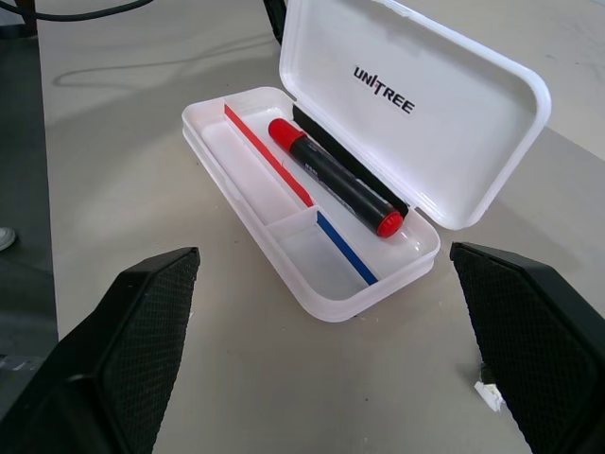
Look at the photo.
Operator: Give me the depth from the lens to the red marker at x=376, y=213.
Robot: That's 23.8 centimetres.
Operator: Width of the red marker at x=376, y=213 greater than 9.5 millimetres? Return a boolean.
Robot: true
